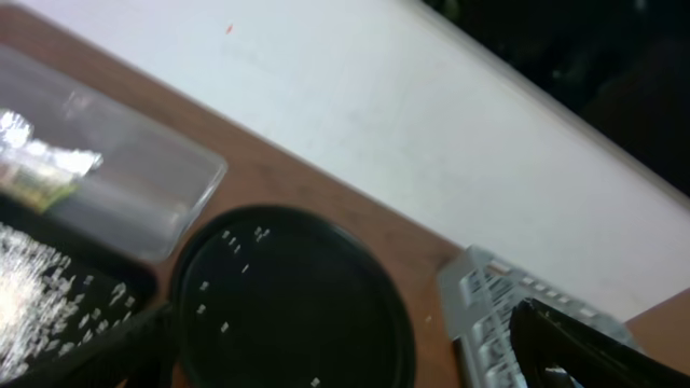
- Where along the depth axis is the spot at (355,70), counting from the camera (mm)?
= 654
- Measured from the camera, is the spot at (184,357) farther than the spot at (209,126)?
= no
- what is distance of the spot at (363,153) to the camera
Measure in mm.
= 750
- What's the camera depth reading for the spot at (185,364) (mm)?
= 358
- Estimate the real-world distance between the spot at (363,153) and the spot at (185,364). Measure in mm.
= 514
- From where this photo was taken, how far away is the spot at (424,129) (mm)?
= 710
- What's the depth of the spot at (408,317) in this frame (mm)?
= 571
